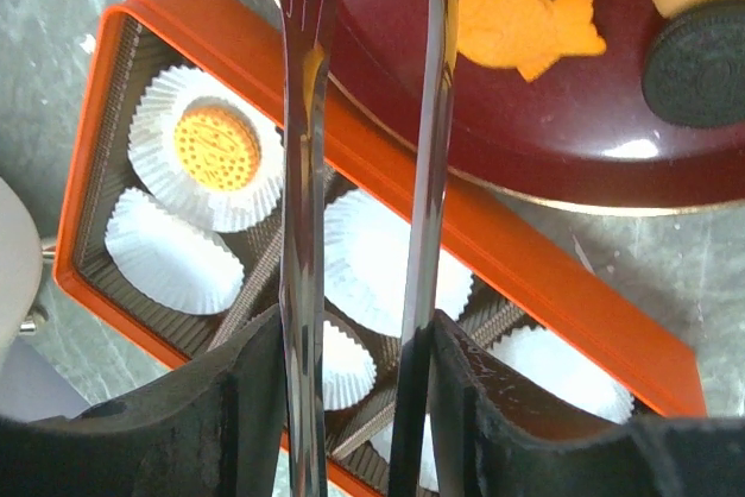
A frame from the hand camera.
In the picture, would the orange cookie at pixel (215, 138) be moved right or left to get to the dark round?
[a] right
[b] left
a

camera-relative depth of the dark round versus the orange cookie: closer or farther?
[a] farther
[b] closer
b

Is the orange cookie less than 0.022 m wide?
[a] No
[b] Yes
a

